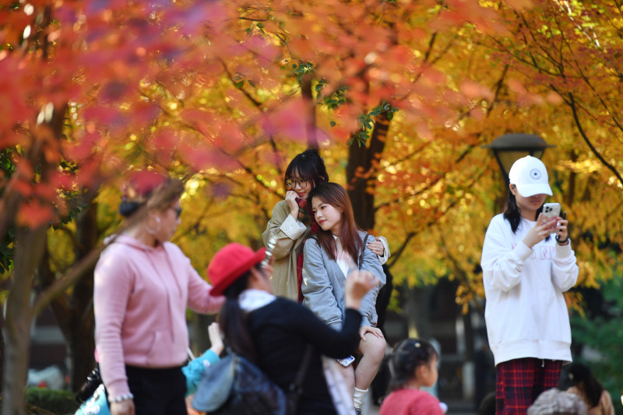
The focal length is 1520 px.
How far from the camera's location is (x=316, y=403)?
734 cm

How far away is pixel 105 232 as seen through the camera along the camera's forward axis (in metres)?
29.2

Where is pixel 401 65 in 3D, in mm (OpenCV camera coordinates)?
(614, -968, 10367)

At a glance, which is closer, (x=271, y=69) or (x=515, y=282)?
(x=515, y=282)

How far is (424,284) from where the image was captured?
2087 inches

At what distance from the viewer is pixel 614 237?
82.2 ft

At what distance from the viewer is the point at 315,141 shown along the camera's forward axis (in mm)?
14312

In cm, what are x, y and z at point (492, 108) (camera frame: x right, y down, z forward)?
(254, -139, 2128)

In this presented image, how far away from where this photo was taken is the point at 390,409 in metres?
9.11

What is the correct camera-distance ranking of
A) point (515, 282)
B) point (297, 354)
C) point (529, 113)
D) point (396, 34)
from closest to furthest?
1. point (297, 354)
2. point (515, 282)
3. point (396, 34)
4. point (529, 113)

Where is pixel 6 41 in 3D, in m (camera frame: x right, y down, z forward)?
(-1.80, -0.98, 8.97)

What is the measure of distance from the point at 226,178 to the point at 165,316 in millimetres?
11855

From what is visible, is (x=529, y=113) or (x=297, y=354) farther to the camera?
(x=529, y=113)

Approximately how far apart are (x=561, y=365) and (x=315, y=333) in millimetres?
3467

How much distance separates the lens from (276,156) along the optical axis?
1752cm

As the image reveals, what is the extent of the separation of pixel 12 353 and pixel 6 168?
5826mm

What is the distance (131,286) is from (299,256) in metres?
3.68

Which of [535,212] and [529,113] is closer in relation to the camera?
[535,212]

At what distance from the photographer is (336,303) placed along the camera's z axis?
424 inches

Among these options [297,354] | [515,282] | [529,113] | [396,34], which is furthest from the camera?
[529,113]

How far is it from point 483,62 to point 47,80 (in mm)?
14692

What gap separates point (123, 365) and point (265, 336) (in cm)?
74

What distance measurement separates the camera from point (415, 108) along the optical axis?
37.3 ft
